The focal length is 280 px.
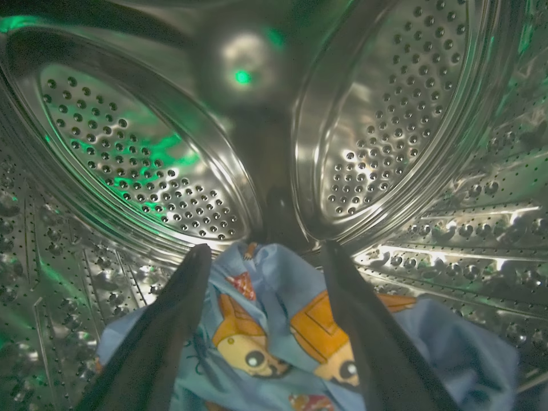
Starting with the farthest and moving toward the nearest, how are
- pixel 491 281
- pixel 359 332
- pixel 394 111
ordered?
pixel 394 111 > pixel 491 281 > pixel 359 332

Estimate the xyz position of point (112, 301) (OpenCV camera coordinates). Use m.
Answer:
(-0.172, 0.103, 0.299)

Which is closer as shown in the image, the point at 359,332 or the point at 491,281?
the point at 359,332

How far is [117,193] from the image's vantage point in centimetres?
36.2

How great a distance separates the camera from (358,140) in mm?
330

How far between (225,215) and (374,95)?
9.17 inches

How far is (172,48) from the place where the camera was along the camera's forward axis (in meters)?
0.270

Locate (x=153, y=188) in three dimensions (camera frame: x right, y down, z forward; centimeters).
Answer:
(-15.6, -2.2, 36.3)

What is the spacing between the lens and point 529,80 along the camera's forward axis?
24.6 cm

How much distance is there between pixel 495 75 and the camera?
275mm

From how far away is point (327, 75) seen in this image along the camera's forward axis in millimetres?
285

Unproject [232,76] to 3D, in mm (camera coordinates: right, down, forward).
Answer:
(-42, -131, 282)

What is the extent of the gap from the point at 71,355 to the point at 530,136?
45.0 cm

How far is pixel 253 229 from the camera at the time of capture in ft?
1.261

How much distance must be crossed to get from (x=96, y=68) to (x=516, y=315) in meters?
0.450

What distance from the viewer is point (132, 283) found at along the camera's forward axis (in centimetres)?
33.0

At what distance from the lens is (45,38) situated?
26.2 centimetres

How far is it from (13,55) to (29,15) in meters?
0.045

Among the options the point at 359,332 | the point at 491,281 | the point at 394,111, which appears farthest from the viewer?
the point at 394,111

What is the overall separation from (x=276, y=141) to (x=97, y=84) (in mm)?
204

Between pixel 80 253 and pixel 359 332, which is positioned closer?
pixel 359 332

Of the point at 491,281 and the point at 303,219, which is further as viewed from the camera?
the point at 303,219

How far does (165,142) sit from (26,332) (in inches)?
8.75
